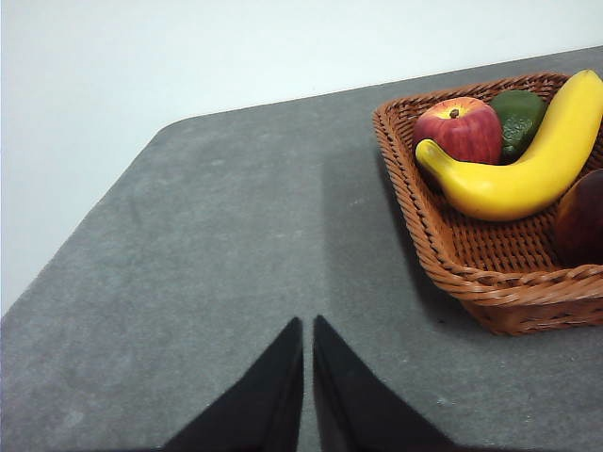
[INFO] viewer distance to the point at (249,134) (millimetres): 625
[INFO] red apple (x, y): (459,128)
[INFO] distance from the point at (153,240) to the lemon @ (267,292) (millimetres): No lemon visible.
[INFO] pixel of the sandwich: Not found.
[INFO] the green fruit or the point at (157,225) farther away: point at (157,225)
